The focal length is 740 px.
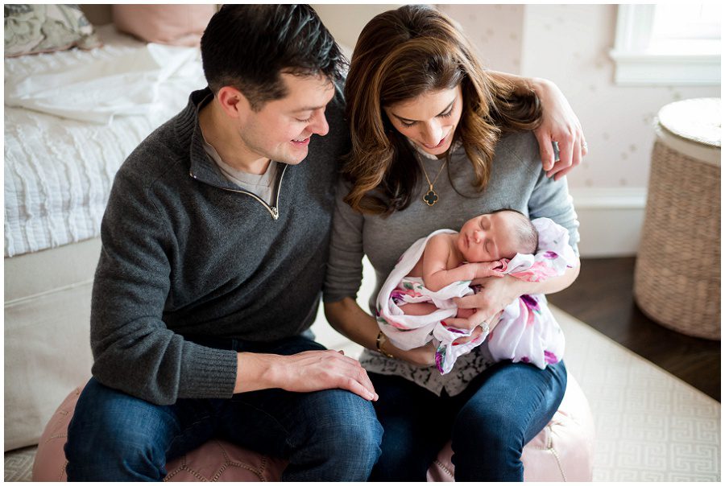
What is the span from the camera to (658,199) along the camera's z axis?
2453 millimetres

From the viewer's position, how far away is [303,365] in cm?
144

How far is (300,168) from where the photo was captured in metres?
1.55

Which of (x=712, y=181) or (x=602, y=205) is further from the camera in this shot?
(x=602, y=205)

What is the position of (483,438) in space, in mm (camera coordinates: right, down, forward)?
(221, 358, 1346)

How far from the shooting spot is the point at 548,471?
4.91 feet

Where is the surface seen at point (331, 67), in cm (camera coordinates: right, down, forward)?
(-6, -32, 136)

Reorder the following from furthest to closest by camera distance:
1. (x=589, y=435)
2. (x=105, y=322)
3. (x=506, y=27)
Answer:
1. (x=506, y=27)
2. (x=589, y=435)
3. (x=105, y=322)

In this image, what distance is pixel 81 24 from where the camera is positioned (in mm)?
2520

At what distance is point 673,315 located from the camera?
8.33ft

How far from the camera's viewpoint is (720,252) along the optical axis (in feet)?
7.61

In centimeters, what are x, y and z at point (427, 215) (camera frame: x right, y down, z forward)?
(14, -6, 159)

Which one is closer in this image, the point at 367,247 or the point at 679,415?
the point at 367,247

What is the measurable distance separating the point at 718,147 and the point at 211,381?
1664mm

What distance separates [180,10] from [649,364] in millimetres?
2004

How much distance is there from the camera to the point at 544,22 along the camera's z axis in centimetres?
271

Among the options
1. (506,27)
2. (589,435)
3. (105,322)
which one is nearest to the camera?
(105,322)

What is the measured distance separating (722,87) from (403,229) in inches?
37.0

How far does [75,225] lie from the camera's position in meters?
1.94

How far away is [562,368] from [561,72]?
1524mm

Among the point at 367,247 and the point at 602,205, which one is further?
the point at 602,205

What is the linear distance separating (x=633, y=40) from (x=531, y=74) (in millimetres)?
388

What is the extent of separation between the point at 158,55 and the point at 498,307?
1.55 meters
